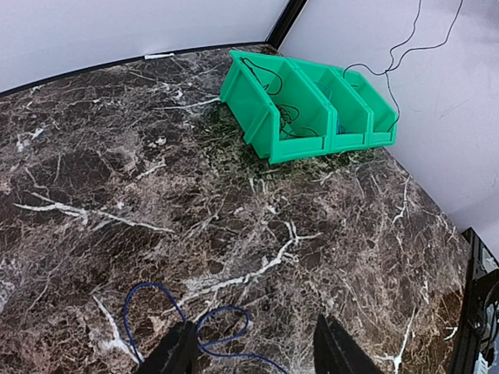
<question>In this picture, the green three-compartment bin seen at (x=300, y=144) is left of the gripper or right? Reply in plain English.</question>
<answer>To reach the green three-compartment bin seen at (x=300, y=144), the hand has to go right.</answer>
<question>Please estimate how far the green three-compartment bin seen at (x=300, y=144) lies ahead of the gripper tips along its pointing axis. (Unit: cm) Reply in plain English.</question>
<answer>Projected onto the approach axis, the distance from the fingertips to the green three-compartment bin seen at (x=300, y=144) comes to 33.3 centimeters.</answer>
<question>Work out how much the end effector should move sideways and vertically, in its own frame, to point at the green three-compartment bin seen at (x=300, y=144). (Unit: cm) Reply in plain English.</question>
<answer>The sideways and vertical offset from the gripper's axis to the green three-compartment bin seen at (x=300, y=144) is 6.7 centimeters right and 4.0 centimeters down.</answer>
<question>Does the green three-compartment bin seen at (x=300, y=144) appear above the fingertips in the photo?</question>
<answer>Yes.</answer>
